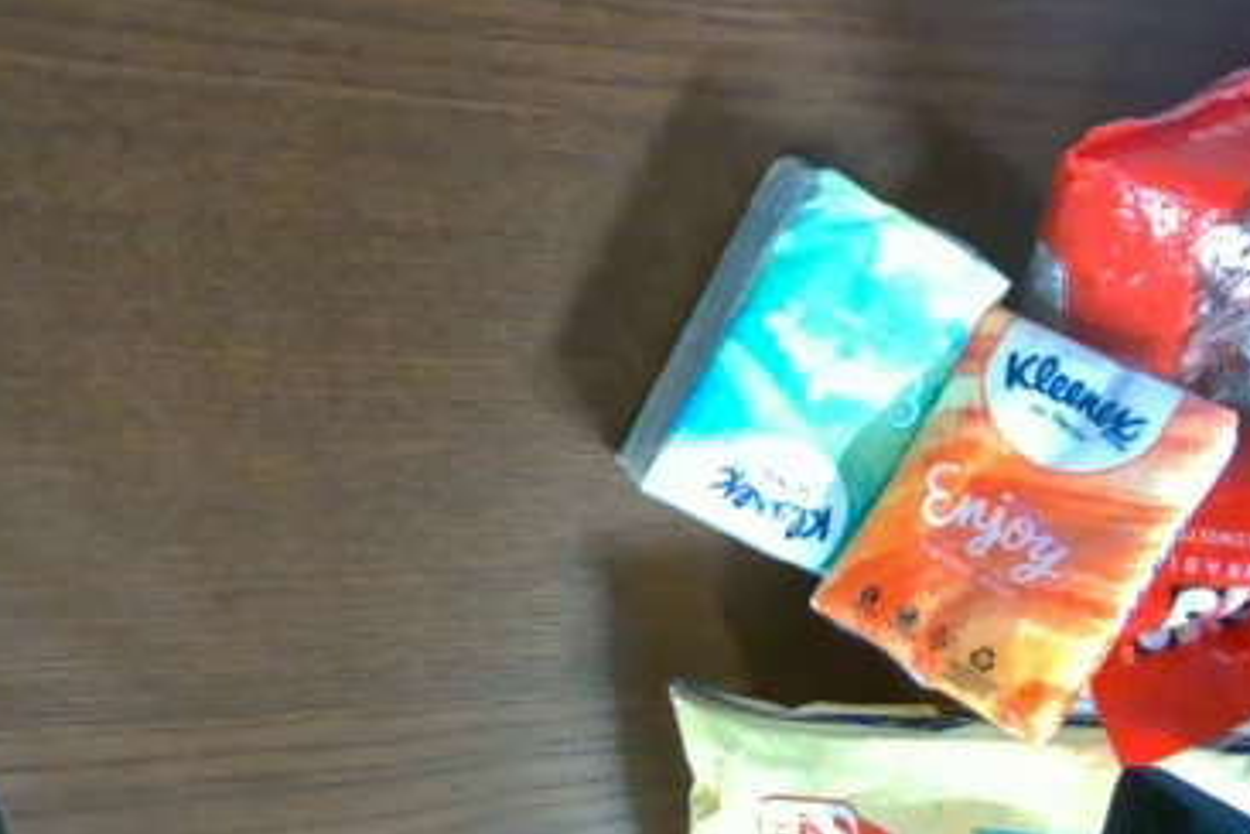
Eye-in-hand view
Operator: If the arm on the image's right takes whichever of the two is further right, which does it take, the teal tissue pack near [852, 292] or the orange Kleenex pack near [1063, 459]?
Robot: the orange Kleenex pack
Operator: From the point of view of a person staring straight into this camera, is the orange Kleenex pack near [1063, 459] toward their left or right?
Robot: left
